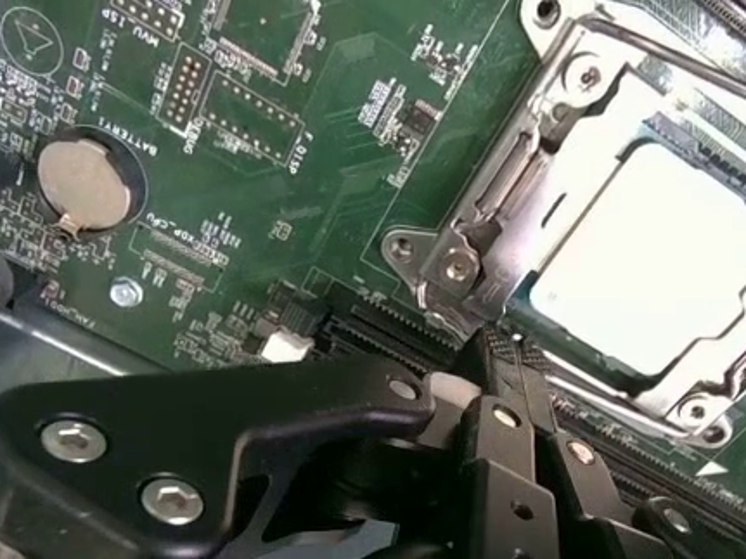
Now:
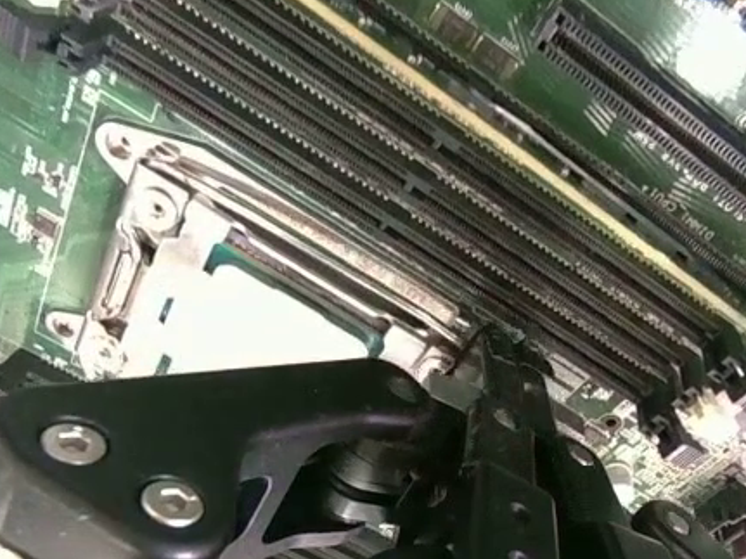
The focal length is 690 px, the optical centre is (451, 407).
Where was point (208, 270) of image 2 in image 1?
[621, 155]
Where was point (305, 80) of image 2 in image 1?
out of view
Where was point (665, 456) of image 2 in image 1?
out of view
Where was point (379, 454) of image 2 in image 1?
moved
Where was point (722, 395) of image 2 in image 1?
out of view
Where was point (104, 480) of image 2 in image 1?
on the gripper
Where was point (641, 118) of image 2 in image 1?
out of view
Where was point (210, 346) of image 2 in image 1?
[594, 250]
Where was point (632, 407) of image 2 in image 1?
out of view
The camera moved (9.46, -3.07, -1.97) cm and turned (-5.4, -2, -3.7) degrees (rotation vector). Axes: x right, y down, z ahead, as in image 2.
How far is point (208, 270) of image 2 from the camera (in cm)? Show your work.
Same point in image 1: (621, 155)
Lens distortion: small
Corrected for the turn = (621, 155) rotated by (5.4, 2, 3.7) degrees = (673, 89)
Shift in x = 673 − 208 = 465 px
Pixels from centre = 673 − 451 = 222 px
Depth = (focal length × move right − pixels from centre × move ahead) / shift = (690 × 9.46 − 222 × (-1.97)) / 465 = (6527.4 − (-437.34)) / 465 = 6964.74 / 465 = 15.0 cm
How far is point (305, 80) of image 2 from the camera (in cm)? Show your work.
Same point in image 1: out of view, so can't triangulate
Depth ≈ 12.5 cm
